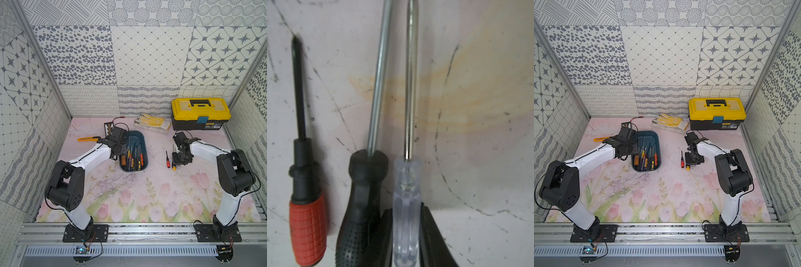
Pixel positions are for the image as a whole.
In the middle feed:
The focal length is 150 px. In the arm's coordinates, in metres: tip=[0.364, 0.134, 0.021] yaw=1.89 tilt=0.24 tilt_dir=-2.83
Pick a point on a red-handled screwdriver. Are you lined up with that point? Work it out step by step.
Red-handled screwdriver: pixel (308, 228)
Going straight down, the gripper lands at: (405, 216)
Gap right in the picture ≈ -0.056 m
Gap up in the picture ≈ 0.000 m
Picture right, in the arm's axes = (cos(yaw), sin(yaw)) = (cos(1.89), sin(1.89)) = (-0.314, 0.949)
Picture up, in the arm's axes = (-sin(yaw), cos(yaw)) = (-0.949, -0.314)
Move = gap right × picture right + gap up × picture up = -0.056 × (-0.314, 0.949) + 0.000 × (-0.949, -0.314) = (0.018, -0.053) m
Target = tip + move = (0.364, 0.134) + (0.018, -0.053) = (0.382, 0.081) m
Distance to move = √(0.018² + (-0.053)²) = 0.056 m
Lined up (within 0.02 m)? 0.056 ≥ 0.02, so no
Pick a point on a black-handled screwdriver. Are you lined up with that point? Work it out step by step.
Black-handled screwdriver: pixel (360, 198)
Going straight down, the gripper lands at: (405, 216)
Gap right in the picture ≈ -0.023 m
Gap up in the picture ≈ 0.021 m
Picture right, in the arm's axes = (cos(yaw), sin(yaw)) = (cos(1.89), sin(1.89)) = (-0.314, 0.949)
Picture up, in the arm's axes = (-sin(yaw), cos(yaw)) = (-0.949, -0.314)
Move = gap right × picture right + gap up × picture up = -0.023 × (-0.314, 0.949) + 0.021 × (-0.949, -0.314) = (-0.013, -0.028) m
Target = tip + move = (0.364, 0.134) + (-0.013, -0.028) = (0.351, 0.106) m
Distance to move = √((-0.013)² + (-0.028)²) = 0.031 m
Lined up (within 0.02 m)? 0.031 ≥ 0.02, so no
